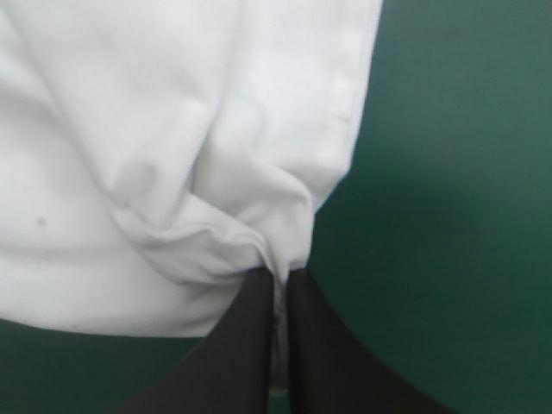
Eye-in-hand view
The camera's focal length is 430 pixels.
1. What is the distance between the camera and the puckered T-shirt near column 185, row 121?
I'd say 12.8 centimeters.
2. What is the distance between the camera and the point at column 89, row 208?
I'd say 14.1 centimeters.
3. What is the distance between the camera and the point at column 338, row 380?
I'd say 6.8 centimeters.
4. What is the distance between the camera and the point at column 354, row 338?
I'd say 8.3 centimeters.
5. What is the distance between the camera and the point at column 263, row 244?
I'd say 12.5 centimeters.
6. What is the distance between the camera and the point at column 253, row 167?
I'd say 12.5 centimeters.
